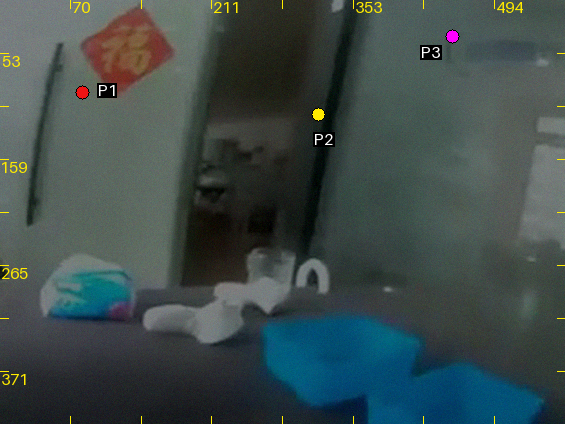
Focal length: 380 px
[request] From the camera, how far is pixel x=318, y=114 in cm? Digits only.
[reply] 89.7
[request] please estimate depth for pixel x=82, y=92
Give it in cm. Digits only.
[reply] 146.2
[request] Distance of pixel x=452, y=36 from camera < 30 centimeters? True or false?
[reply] False
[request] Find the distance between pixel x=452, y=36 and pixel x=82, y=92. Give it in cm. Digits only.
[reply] 145.7
